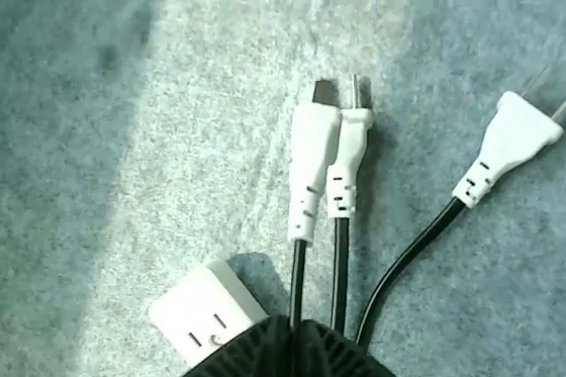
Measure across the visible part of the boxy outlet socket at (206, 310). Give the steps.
Physical span ≈ 3.4 cm
Edges: (168, 340), (242, 283)
Span in the image = sqrt((242 - 168)^2 + (340 - 283)^2) = 93 px
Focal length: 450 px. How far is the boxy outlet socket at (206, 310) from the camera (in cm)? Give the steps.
Distance from the camera = focal length * physical span / span in the image = 450 * 3.4 / 93 = 16.5 cm
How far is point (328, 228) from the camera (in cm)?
18.3
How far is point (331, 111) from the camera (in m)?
0.175
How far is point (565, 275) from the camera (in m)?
0.167
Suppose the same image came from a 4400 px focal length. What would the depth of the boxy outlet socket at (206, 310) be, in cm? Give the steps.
Distance from the camera = focal length * physical span / span in the image = 4400 * 3.4 / 93 = 160.9 cm
